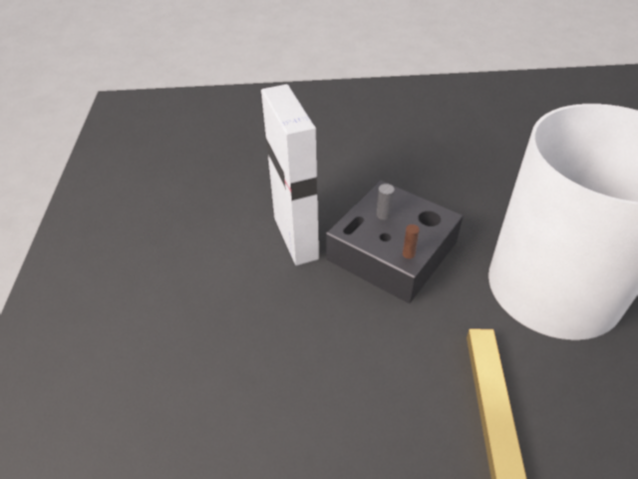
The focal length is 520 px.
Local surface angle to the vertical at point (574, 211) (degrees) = 0
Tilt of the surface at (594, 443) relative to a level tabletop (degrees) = 0
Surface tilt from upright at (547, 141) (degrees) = 0
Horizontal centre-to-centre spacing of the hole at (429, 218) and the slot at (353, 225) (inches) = 1.9
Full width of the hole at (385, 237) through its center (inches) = 0.3
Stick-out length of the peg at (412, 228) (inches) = 0.8
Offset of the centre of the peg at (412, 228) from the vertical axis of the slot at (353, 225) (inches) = 1.6
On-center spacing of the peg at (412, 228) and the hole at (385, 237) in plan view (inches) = 0.8
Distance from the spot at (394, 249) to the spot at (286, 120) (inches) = 4.0
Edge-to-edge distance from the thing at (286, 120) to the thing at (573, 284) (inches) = 4.3
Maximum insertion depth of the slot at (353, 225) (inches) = 0.4
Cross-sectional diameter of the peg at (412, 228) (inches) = 0.3
